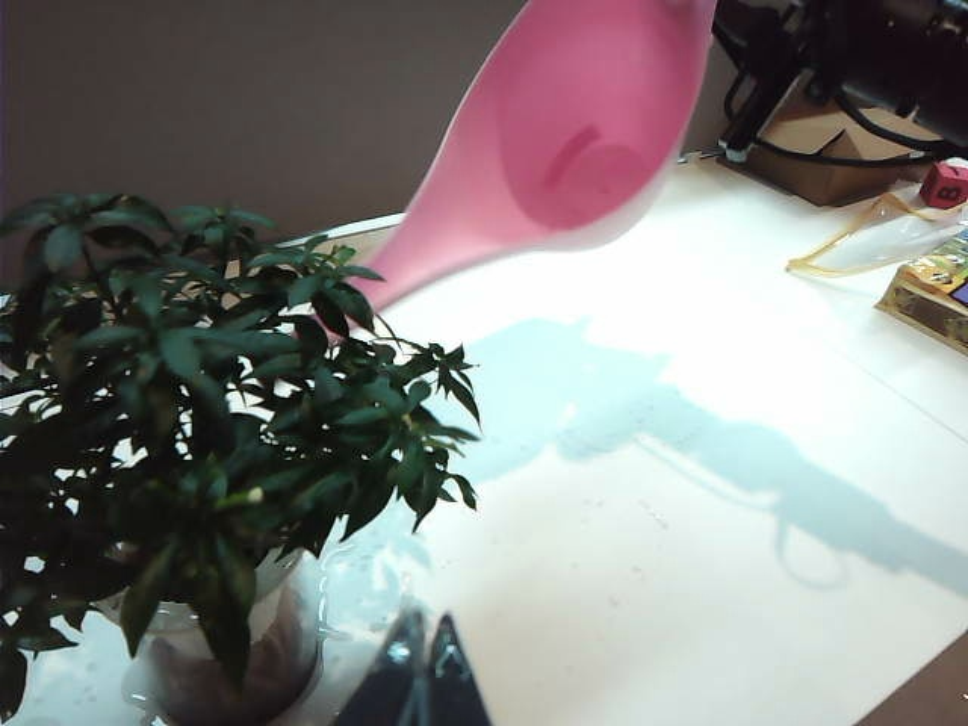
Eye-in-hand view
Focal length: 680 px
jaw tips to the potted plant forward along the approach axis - 11.5 cm
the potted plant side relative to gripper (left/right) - left
